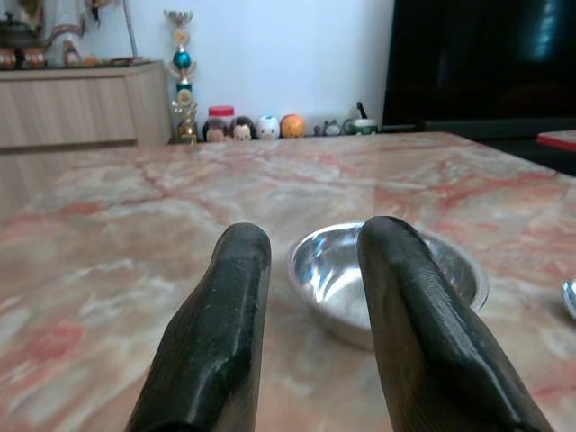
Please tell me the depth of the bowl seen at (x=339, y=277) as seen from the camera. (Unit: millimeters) About 344mm
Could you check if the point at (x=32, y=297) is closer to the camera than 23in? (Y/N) Y
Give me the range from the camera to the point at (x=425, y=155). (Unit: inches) About 30.1in
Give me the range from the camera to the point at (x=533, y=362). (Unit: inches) About 10.2in
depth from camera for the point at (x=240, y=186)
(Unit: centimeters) About 60.0cm
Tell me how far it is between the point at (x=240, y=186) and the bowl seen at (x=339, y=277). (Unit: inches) About 12.0in
